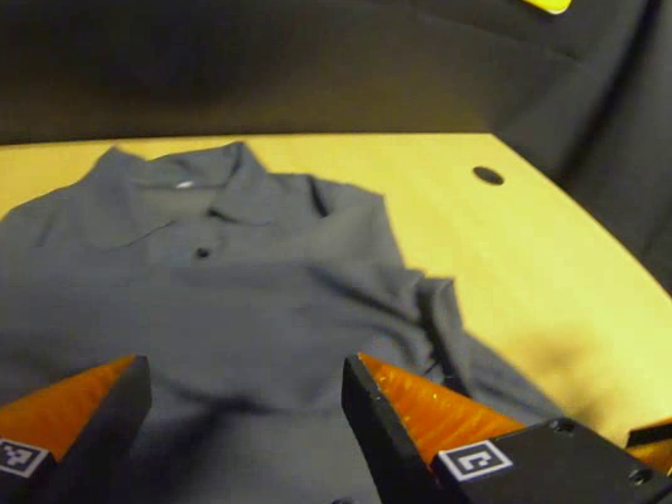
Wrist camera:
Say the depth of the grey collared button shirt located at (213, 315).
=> 31.5 cm
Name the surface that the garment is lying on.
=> A light yellowish wooden tabletop
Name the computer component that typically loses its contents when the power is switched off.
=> RAM
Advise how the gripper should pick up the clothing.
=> Pinch a raised fold and lift gently
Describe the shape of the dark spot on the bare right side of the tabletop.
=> It is a small, dark oval.
